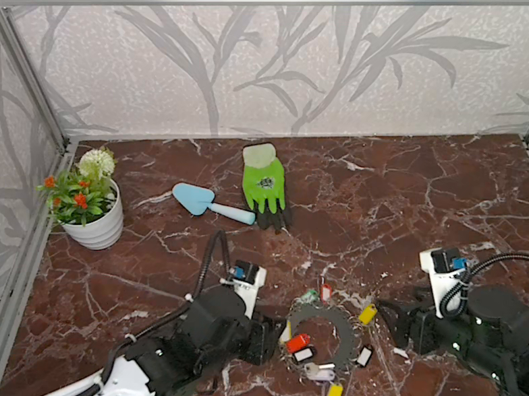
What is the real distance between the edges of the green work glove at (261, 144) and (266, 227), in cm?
22.6
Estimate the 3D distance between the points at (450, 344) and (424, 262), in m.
0.11
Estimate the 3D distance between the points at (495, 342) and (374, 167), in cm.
63.3
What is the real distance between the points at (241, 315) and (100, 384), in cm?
18.4
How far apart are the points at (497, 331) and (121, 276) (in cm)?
70.2
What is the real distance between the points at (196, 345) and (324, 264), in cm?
44.3
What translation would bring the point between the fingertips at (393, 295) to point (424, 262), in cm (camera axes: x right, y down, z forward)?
2.5, -6.5, -8.0
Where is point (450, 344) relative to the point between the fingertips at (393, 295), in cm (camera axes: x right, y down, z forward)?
4.9, 3.8, -11.6
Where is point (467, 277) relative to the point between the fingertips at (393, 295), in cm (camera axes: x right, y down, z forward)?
7.1, -5.1, -11.9
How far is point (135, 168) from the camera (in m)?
1.18
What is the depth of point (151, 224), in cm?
107.5
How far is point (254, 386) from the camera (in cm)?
85.4
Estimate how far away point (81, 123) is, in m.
1.23
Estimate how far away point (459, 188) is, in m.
1.15
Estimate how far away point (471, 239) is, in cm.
104.8
